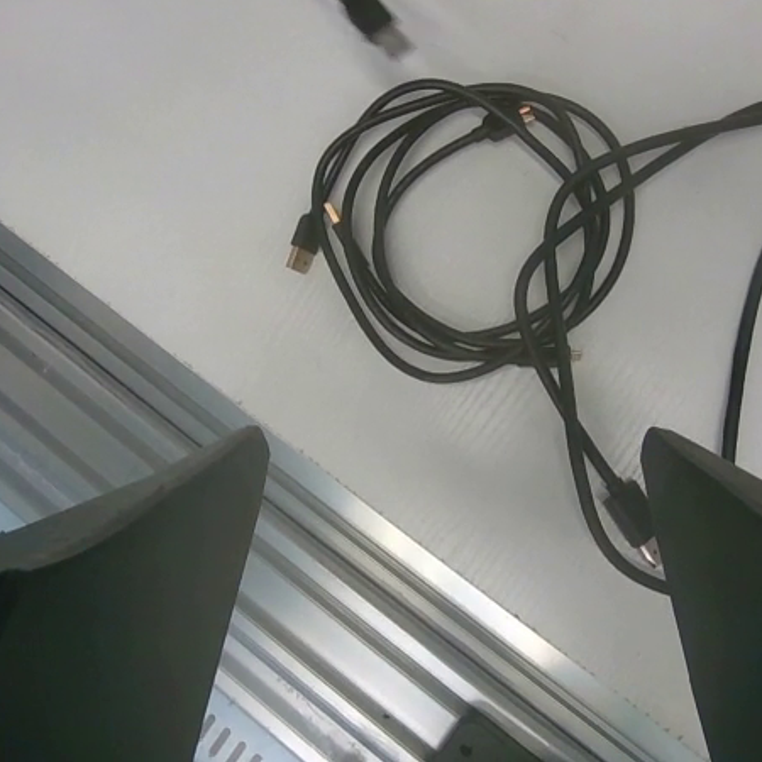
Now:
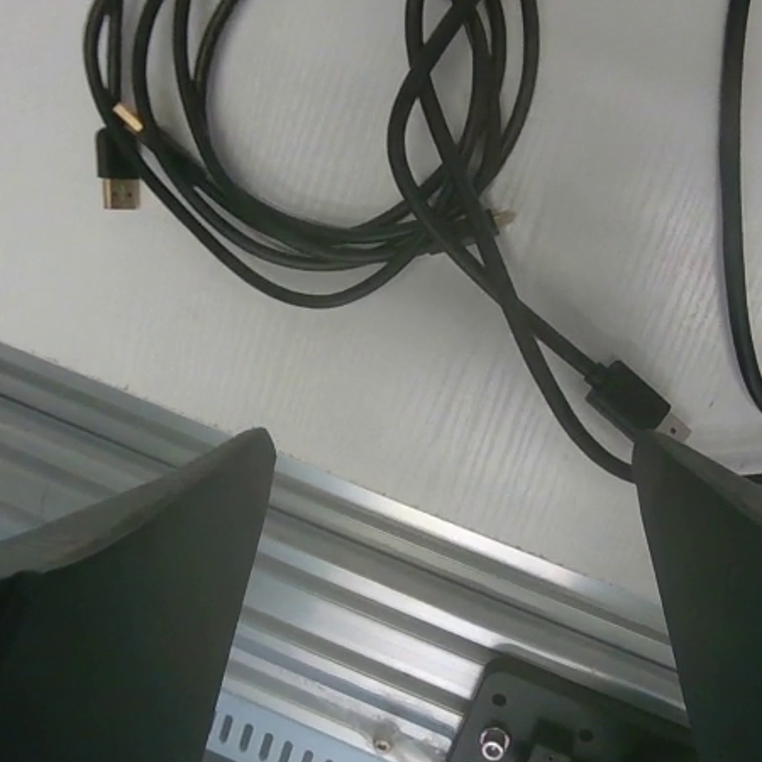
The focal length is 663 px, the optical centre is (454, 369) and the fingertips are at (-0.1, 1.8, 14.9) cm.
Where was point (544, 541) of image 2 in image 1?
[540, 615]
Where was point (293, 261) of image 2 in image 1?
[414, 342]
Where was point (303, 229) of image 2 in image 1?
[428, 322]
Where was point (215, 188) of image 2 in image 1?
[373, 276]
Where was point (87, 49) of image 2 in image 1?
[321, 163]
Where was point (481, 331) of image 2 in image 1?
[538, 432]
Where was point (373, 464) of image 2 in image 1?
[419, 516]
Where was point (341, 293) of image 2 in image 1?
[442, 374]
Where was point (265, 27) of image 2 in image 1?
[442, 186]
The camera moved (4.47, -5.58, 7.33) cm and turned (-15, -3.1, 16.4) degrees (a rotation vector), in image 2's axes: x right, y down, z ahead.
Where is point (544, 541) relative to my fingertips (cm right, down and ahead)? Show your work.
In image 1: (540, 615)
Lens distortion: small
With the camera's turn undone = (540, 615) rotated by (15, 3.1, -16.4) degrees = (610, 398)
Disparity in y = 398 - 541 = -143 px
Pixels from centre = 398 - 369 = 29 px
Depth = (focal length · move down - pixels from centre · move ahead) / disparity = (663 · (-5.58) - 29 · 7.33) / (-143) = (-3699.54 - 212.57) / (-143) = -3912.11 / (-143) = 27.4 cm
Right of the camera = (x - centre x) · depth / focal length = (544 - 454) · 27.4 / 663 = 3.7 cm
Down from the camera = (y - centre y) · depth / focal length = (541 - 369) · 27.4 / 663 = 7.1 cm
Offset = (right, down, depth) - fingertips = (3.7, 7.1, 27.4) - (-0.1, 1.8, 14.9) = (3.8, 5.3, 12.5) cm
Would closing now pinch that exact spot? no
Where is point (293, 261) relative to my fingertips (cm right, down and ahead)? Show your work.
In image 1: (414, 342)
Lens distortion: small
With the camera's turn undone = (414, 342) rotated by (15, 3.1, -16.4) degrees = (417, 173)
Disparity in x = 417 - 293 = 124 px
Pixels from centre = 417 - 454 = -37 px
Depth = (focal length · move right - pixels from centre · move ahead) / disparity = (663 · 4.47 - (-37) · 7.33) / 124 = (2963.61 - (-271.21)) / 124 = 3234.82 / 124 = 26.1 cm
Right of the camera = (x - centre x) · depth / focal length = (293 - 454) · 26.1 / 663 = -6.3 cm
Down from the camera = (y - centre y) · depth / focal length = (261 - 369) · 26.1 / 663 = -4.3 cm
Offset = (right, down, depth) - fingertips = (-6.3, -4.3, 26.1) - (-0.1, 1.8, 14.9) = (-6.2, -6.1, 11.2) cm
Would closing now pinch that exact spot? no
